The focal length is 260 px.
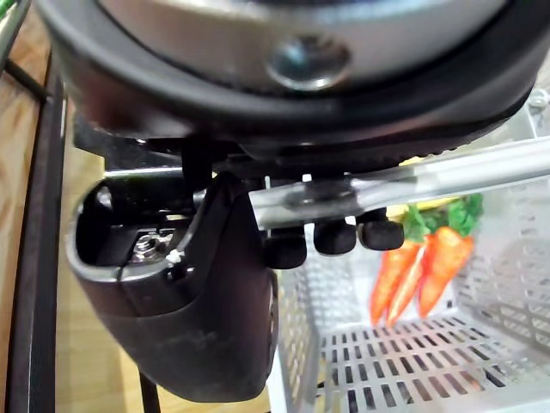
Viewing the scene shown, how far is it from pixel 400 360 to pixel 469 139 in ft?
0.94

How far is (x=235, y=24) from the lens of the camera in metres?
0.04

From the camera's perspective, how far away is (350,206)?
0.10 m

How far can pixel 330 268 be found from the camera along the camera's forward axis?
0.38 metres

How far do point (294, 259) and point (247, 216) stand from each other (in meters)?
0.03

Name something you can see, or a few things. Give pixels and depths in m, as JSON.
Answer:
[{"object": "basket", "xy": [387, 362], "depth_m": 0.278}]

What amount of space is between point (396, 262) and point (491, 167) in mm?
262

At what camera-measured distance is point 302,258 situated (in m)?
0.10

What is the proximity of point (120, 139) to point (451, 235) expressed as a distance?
358mm

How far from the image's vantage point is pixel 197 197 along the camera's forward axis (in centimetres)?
6.5

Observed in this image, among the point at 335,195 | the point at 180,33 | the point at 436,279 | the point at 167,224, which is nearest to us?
the point at 180,33

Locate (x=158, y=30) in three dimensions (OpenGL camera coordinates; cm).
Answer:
(-2.1, 3.1, -4.4)

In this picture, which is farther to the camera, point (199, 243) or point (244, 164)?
point (244, 164)

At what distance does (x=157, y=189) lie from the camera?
0.06 metres

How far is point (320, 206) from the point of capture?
0.10m

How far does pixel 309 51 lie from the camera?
46 millimetres

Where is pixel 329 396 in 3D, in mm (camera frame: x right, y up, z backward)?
(47, -177, -248)

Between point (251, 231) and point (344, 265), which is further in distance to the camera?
point (344, 265)
